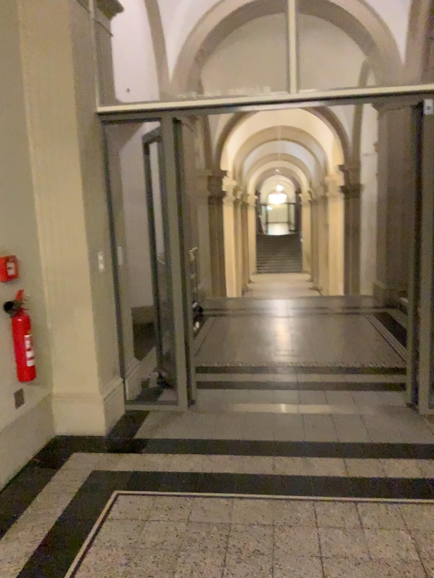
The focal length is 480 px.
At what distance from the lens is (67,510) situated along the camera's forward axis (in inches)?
95.0

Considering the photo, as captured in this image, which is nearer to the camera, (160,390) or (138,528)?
(138,528)

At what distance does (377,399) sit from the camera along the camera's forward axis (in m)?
3.68

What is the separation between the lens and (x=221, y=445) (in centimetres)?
305

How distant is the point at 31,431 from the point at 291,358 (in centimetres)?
252

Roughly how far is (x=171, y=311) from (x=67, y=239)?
0.92 metres

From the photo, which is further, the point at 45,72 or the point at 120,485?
the point at 45,72

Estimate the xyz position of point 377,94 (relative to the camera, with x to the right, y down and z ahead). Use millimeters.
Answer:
(1048, -1265, 3182)

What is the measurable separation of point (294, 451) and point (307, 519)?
0.65 meters

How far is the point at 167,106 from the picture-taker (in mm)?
3293

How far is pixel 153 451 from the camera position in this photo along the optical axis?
9.84 ft

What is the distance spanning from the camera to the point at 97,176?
11.0 ft

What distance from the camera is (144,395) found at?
12.9 ft

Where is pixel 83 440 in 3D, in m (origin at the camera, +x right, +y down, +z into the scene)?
(-0.88, 1.01, 3.19)

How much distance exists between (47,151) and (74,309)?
102 centimetres

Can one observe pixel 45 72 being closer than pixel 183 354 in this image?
Yes

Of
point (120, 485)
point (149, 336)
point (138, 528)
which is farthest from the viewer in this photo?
point (149, 336)

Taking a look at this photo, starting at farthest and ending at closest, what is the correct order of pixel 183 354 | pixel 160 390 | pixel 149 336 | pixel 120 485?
pixel 149 336 > pixel 160 390 > pixel 183 354 > pixel 120 485

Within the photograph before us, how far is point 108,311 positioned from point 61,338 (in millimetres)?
405

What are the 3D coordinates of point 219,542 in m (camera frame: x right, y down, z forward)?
(0.01, 1.12, 2.13)

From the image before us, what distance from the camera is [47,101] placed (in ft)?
9.86

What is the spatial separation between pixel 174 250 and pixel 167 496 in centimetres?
167

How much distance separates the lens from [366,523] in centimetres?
223
